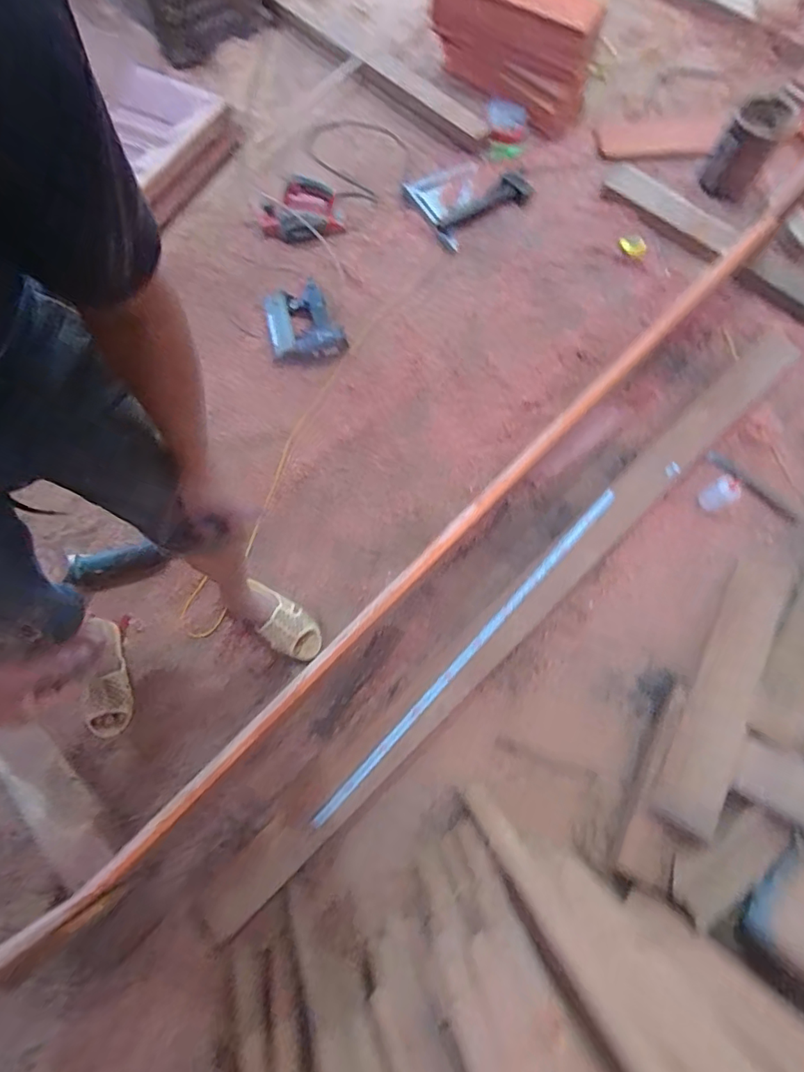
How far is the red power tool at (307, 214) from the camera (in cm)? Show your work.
Edge pixels: (259, 223), (343, 223)
Actual size parallel to the image plane ≈ 25.1 cm
Apparent size = 343 - 259 = 84 px
Focal length ≈ 490 px
Depth = focal length · actual size / apparent size = 490 · 25.1 / 84 = 146.4 cm
